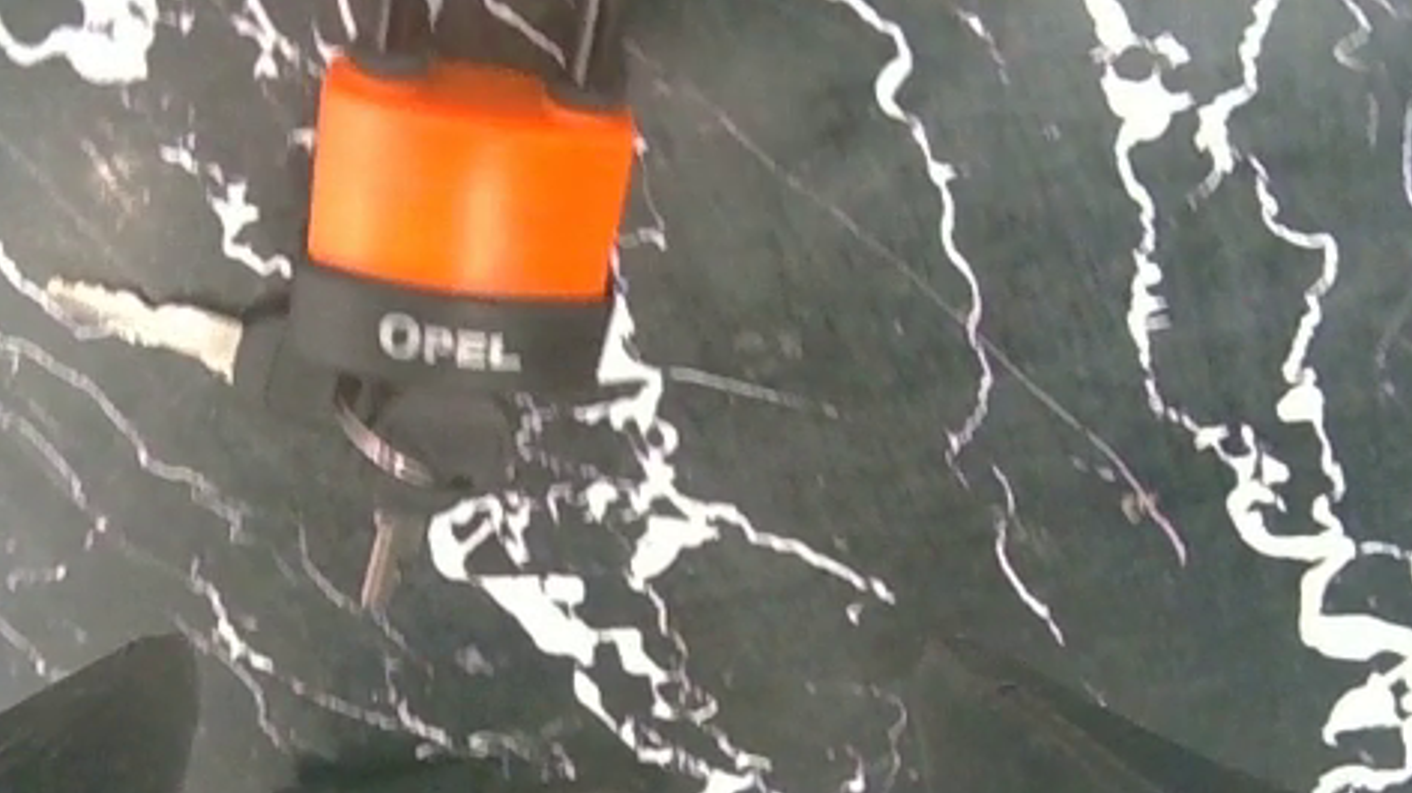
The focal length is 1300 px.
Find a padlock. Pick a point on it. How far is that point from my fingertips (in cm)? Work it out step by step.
Where the fingertips would meet: pixel (505, 655), depth ≈ 14.9 cm
Padlock: pixel (453, 291), depth ≈ 17.9 cm
Forward = object depth − fingertip depth = 17.9 − 14.9 = 3.0 cm
Right of the fingertips ≈ -0.9 cm
Down from the fingertips ≈ -4.6 cm
Distance = √(forward² + right² + down²) = √(3.0² + (-0.9)² + (-4.6)²) = 5.6 cm
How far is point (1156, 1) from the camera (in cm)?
17.3
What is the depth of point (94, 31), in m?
0.178
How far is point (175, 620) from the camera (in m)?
0.265
